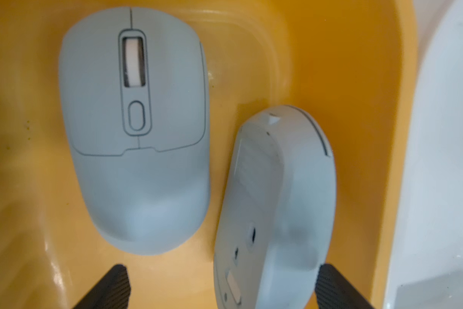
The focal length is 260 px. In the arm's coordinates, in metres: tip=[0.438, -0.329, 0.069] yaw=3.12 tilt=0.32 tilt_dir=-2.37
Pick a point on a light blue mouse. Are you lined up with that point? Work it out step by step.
Light blue mouse: at (274, 229)
Spot straight below the gripper: (204, 206)
Gap right in the image: about 0.020 m
Gap up in the image: about 0.016 m (measured parallel to the ground, though from here the point appears below the landing spot)
Image right, in the arm's axes = (cos(yaw), sin(yaw)) = (cos(3.12), sin(3.12)) = (-1.000, 0.022)
Image up, in the arm's axes = (-sin(yaw), cos(yaw)) = (-0.022, -1.000)
Move = gap right * image right + gap up * image up = 0.020 * (-1.000, 0.022) + 0.016 * (-0.022, -1.000) = (-0.020, -0.016) m
New position = tip + move = (0.438, -0.329) + (-0.020, -0.016) = (0.418, -0.345) m
Length of the move = sqrt((-0.020)^2 + (-0.016)^2) = 0.026 m
Lined up (within 0.02 m)? 0.026 >= 0.02, so no
